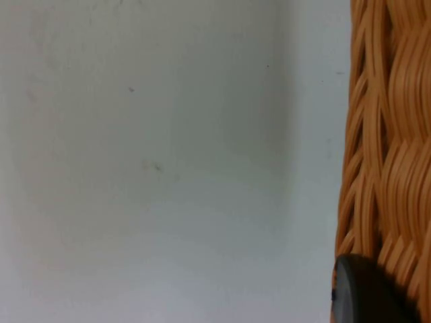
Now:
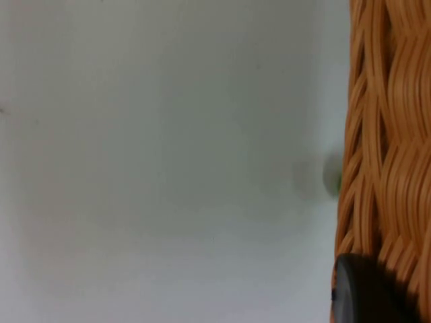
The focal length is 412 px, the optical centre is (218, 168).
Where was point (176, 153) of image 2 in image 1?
[262, 214]
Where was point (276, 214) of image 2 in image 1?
[327, 274]
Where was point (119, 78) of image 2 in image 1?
[233, 154]
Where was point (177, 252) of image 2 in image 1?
[251, 293]
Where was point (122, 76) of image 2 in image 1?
[235, 153]
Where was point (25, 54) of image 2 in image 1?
[178, 132]
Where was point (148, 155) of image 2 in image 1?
[243, 213]
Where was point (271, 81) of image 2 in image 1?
[336, 168]
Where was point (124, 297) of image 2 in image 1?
out of view
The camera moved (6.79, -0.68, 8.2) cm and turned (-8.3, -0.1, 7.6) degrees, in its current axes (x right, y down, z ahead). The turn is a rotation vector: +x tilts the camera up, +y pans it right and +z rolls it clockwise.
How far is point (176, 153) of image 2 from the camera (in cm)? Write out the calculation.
In image 1: (262, 214)
Lens distortion: small
Without the rotation = (262, 214) rotated by (8.3, 0.1, -7.6) degrees = (264, 148)
Disparity in x = 264 - 176 = 88 px
Pixels from centre = 264 - 218 = 46 px
Depth = (focal length * move right - pixels from centre * move ahead) / disparity = (412 * 6.79 - 46 * 8.2) / 88 = (2797.48 - 377.2) / 88 = 2420.28 / 88 = 27.5 cm
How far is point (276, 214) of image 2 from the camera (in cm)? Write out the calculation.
In image 1: (327, 274)
Lens distortion: small
Without the rotation = (327, 274) rotated by (8.3, 0.1, -7.6) degrees = (334, 198)
Disparity in x = 334 - 276 = 58 px
Pixels from centre = 334 - 218 = 116 px
Depth = (focal length * move right - pixels from centre * move ahead) / disparity = (412 * 6.79 - 116 * 8.2) / 58 = (2797.48 - 951.2) / 58 = 1846.28 / 58 = 31.8 cm
